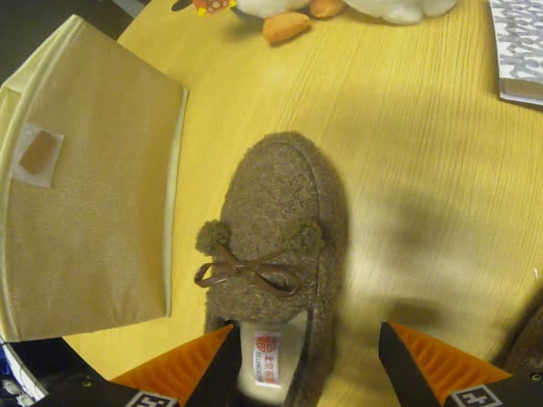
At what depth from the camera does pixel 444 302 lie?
6.92 inches

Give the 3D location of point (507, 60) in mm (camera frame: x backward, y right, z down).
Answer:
(-147, 171, -128)

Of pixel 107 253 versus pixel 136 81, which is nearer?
pixel 107 253

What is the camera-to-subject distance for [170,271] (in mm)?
270

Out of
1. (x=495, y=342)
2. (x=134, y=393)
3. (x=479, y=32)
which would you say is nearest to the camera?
(x=134, y=393)

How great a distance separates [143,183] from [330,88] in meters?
0.188

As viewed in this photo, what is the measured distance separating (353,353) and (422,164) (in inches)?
6.84

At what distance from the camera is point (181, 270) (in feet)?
0.881

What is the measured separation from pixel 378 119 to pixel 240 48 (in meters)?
0.189

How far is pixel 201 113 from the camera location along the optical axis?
11.59 inches

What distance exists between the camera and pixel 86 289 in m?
0.176

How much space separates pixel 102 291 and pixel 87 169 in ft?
0.335

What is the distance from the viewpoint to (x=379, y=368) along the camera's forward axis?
18.4 centimetres

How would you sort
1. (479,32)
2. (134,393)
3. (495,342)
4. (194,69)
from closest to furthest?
(134,393), (495,342), (479,32), (194,69)

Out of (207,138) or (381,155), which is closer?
(381,155)

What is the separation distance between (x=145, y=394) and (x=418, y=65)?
304 millimetres

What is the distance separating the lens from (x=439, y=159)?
19.5cm

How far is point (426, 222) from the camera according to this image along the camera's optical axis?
19.2 centimetres

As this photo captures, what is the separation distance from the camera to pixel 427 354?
0.318ft

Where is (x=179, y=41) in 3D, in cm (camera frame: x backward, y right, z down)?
(-34.8, -13.7, -25.9)

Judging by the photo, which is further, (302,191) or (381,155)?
(381,155)

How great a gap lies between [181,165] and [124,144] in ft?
0.247

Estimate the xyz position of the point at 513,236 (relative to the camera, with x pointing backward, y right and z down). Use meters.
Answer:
(-0.162, 0.172, 0.026)
